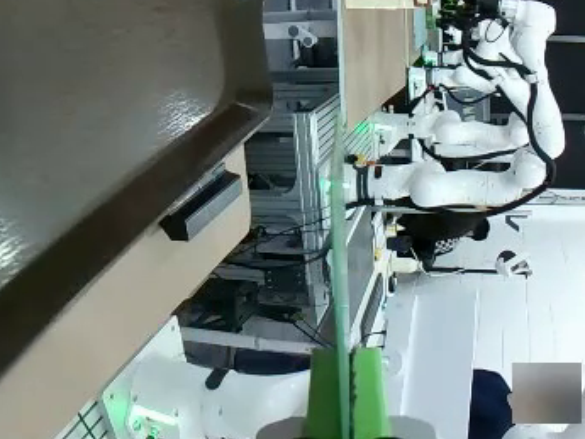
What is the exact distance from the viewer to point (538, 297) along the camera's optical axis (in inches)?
165.73

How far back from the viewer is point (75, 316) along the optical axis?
0.64m

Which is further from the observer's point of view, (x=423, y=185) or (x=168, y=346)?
(x=423, y=185)

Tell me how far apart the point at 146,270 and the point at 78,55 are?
18.28 inches

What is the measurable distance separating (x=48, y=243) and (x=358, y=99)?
62.18 inches

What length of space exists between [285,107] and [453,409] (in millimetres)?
1194

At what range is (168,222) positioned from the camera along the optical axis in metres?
0.78

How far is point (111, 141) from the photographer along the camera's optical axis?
1.239 ft

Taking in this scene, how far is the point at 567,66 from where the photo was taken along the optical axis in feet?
16.25

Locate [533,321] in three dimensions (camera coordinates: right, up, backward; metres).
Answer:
(1.664, -0.723, -3.993)

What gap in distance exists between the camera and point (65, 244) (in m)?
0.33

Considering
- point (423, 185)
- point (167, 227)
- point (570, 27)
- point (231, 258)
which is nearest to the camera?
point (167, 227)

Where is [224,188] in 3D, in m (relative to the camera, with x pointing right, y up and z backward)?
(-0.099, 0.044, -0.883)

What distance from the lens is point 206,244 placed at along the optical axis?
36.60 inches

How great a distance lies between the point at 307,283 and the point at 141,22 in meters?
1.73

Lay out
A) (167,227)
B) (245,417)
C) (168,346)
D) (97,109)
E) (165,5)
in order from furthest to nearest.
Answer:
(168,346), (245,417), (167,227), (165,5), (97,109)

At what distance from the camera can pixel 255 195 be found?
202.7 cm

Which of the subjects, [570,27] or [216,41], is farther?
[570,27]

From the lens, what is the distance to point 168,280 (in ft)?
2.73

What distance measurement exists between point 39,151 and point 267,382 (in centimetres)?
70.2

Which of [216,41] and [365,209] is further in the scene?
[365,209]

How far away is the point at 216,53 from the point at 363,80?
1.45 m

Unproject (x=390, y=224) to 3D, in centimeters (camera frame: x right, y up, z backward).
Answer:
(48.2, -2.6, -297.8)
